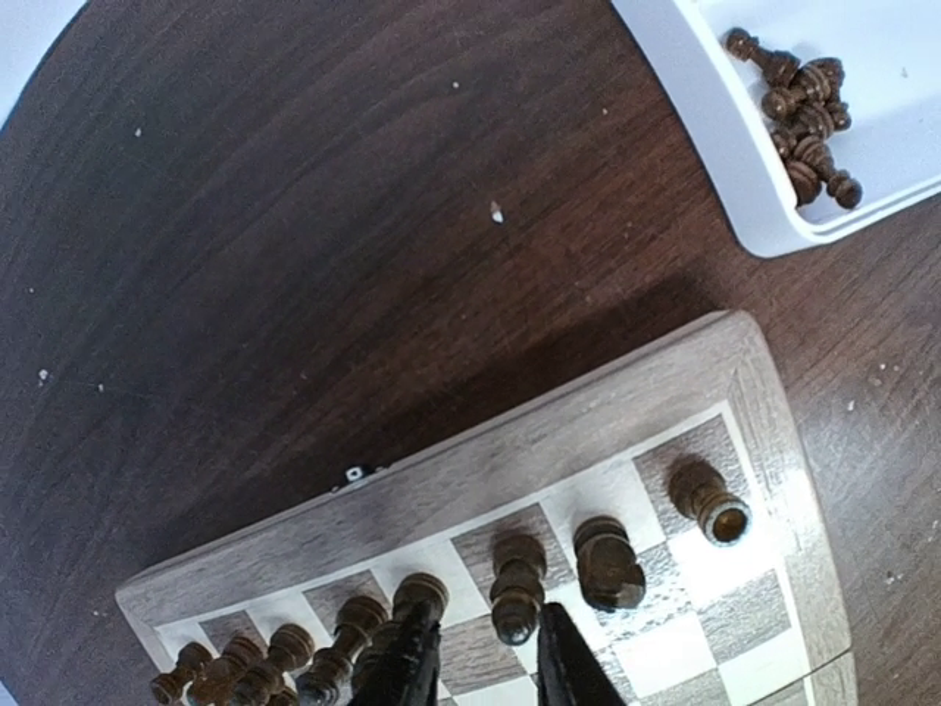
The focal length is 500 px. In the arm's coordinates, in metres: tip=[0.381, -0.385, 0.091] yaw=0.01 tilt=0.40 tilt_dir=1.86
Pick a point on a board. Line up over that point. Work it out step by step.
Board: pixel (740, 624)
Going straight down, the gripper lands at: (509, 535)
Offset right in the picture: about 0.082 m
Offset up in the picture: about -0.037 m
Picture right, in the arm's axes = (cos(yaw), sin(yaw)) = (cos(0.01), sin(0.01)) = (1.000, 0.010)
Picture up, in the arm's axes = (-sin(yaw), cos(yaw)) = (-0.010, 1.000)
Move = offset right * picture right + offset up * picture up = 0.082 * (1.000, 0.010) + (-0.037) * (-0.010, 1.000) = (0.082, -0.036) m
Goal = tip + move = (0.381, -0.385) + (0.082, -0.036) = (0.463, -0.421) m
Distance to move = sqrt(0.082^2 + (-0.036)^2) = 0.090 m
Lined up to begin with (within 0.02 m)? 0.090 >= 0.02, so no
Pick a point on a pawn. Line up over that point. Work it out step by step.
Pawn: pixel (518, 596)
Going straight down, the gripper lands at: (509, 535)
Offset right in the picture: about 0.005 m
Offset up in the picture: about -0.005 m
Picture right, in the arm's axes = (cos(yaw), sin(yaw)) = (cos(0.01), sin(0.01)) = (1.000, 0.010)
Picture up, in the arm's axes = (-sin(yaw), cos(yaw)) = (-0.010, 1.000)
Move = offset right * picture right + offset up * picture up = 0.005 * (1.000, 0.010) + (-0.005) * (-0.010, 1.000) = (0.005, -0.005) m
Goal = tip + move = (0.381, -0.385) + (0.005, -0.005) = (0.386, -0.390) m
Distance to move = sqrt(0.005^2 + (-0.005)^2) = 0.007 m
Lined up to begin with (within 0.02 m)? 0.007 < 0.02, so yes
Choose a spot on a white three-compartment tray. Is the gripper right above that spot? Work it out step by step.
White three-compartment tray: pixel (893, 168)
Going straight down, the gripper lands at: (509, 535)
Offset right in the picture: about 0.153 m
Offset up in the picture: about 0.131 m
Picture right, in the arm's axes = (cos(yaw), sin(yaw)) = (cos(0.01), sin(0.01)) = (1.000, 0.010)
Picture up, in the arm's axes = (-sin(yaw), cos(yaw)) = (-0.010, 1.000)
Move = offset right * picture right + offset up * picture up = 0.153 * (1.000, 0.010) + 0.131 * (-0.010, 1.000) = (0.152, 0.133) m
Goal = tip + move = (0.381, -0.385) + (0.152, 0.133) = (0.533, -0.252) m
Distance to move = sqrt(0.152^2 + 0.133^2) = 0.202 m
Lined up (within 0.02 m)? 0.202 >= 0.02, so no
